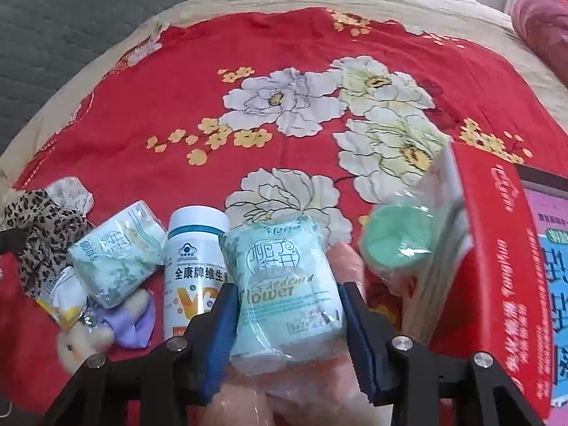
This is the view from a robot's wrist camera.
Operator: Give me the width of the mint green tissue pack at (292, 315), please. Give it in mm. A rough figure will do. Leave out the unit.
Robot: 40
